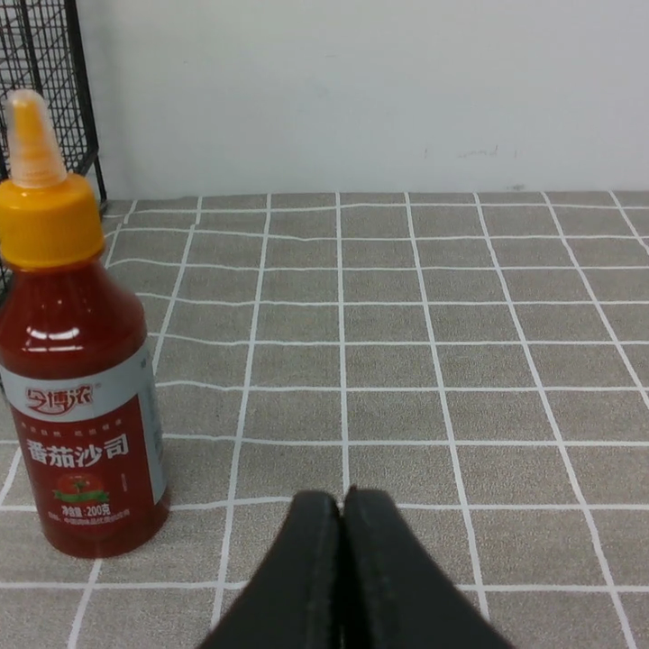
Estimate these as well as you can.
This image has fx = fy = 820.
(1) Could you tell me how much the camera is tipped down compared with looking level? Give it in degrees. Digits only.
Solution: 34
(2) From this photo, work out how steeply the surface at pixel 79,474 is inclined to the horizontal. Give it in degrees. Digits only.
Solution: 90
